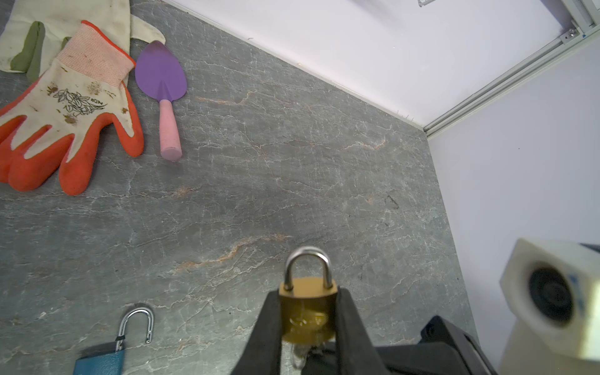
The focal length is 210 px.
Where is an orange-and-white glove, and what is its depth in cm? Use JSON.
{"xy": [78, 99], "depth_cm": 27.9}
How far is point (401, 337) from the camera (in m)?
0.404
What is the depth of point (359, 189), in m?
0.491
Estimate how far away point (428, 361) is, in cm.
10.5
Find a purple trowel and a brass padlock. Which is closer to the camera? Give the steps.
Purple trowel: pixel (159, 72), depth ~ 35.4 cm
Brass padlock: pixel (307, 294), depth ~ 8.7 cm
Comparison: 8.7 < 35.4
Closer: brass padlock
